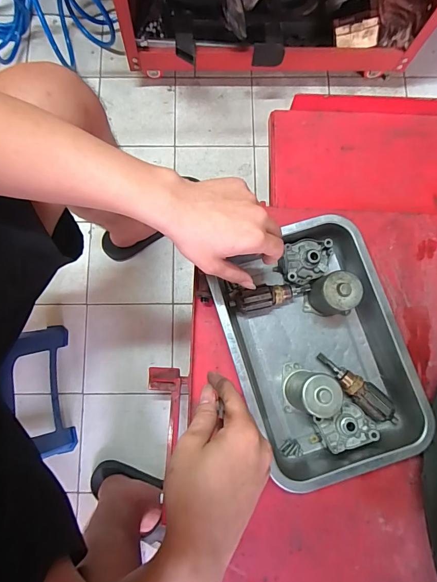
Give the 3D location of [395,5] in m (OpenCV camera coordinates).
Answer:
(0.378, -0.611, 0.767)

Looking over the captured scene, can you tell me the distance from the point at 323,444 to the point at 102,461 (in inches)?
19.59

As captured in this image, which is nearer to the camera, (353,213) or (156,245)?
(353,213)

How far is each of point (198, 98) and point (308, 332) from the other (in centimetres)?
71.0

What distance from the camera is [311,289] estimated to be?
1.611 ft

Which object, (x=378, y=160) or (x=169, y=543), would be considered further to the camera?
(x=378, y=160)

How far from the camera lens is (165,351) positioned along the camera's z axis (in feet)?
2.631

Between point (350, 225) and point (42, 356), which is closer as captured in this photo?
point (350, 225)

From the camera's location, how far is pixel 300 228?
48.2cm

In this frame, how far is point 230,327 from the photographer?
17.88 inches

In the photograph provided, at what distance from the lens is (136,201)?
314mm

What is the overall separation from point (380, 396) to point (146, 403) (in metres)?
0.494

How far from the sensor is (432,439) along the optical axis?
17.52 inches

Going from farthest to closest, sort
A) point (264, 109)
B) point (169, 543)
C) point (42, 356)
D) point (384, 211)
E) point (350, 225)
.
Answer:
point (264, 109), point (42, 356), point (384, 211), point (350, 225), point (169, 543)

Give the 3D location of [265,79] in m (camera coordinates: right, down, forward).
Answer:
(0.124, -0.557, 0.932)

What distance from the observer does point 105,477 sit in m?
0.721

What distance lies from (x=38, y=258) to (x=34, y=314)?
452 mm

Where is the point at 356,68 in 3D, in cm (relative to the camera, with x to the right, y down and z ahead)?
(33.3, -54.0, 86.7)

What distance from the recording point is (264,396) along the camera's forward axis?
18.95 inches

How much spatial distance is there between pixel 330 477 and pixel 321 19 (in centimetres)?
92.8

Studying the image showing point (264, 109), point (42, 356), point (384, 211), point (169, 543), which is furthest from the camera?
point (264, 109)

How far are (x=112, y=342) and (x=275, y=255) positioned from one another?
533mm

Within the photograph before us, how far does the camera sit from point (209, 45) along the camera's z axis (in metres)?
0.811
